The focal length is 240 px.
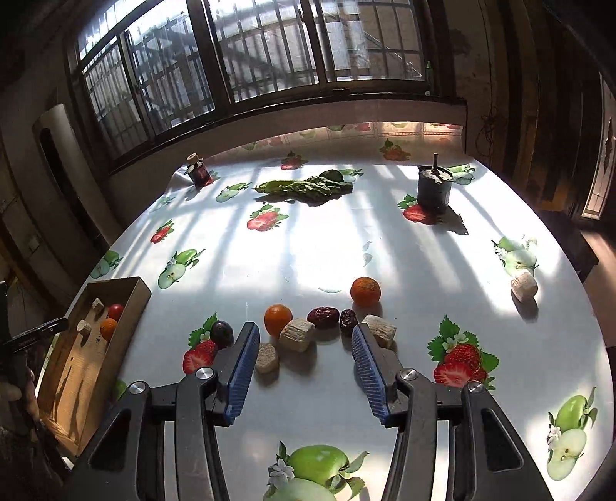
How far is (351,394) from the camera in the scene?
0.183 meters

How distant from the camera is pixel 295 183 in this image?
1.435 ft

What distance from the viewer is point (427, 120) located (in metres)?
0.949

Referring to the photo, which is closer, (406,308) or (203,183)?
(406,308)

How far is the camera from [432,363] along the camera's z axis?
0.182m

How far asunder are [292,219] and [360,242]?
13.0cm

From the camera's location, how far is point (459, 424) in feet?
0.180

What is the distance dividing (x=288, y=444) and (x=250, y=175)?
0.593 metres

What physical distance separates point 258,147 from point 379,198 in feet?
1.394

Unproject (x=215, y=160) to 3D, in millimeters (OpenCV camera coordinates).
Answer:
(-287, -342, 673)

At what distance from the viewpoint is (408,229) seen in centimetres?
31.8

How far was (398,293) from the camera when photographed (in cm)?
24.8

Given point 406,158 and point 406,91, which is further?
point 406,91

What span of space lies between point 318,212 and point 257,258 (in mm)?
132

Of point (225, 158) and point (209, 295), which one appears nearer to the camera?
point (209, 295)

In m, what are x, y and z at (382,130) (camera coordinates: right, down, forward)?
(0.201, -0.348, 0.510)

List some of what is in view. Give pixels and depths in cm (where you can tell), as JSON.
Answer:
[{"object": "small dark jar", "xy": [198, 171], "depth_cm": 61.3}, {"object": "black cup", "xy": [434, 190], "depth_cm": 31.6}, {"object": "lone beige chunk", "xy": [524, 286]}, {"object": "dark plum", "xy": [222, 332], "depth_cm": 23.4}, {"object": "box", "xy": [133, 320], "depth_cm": 27.9}]

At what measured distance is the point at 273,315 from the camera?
22.5 centimetres
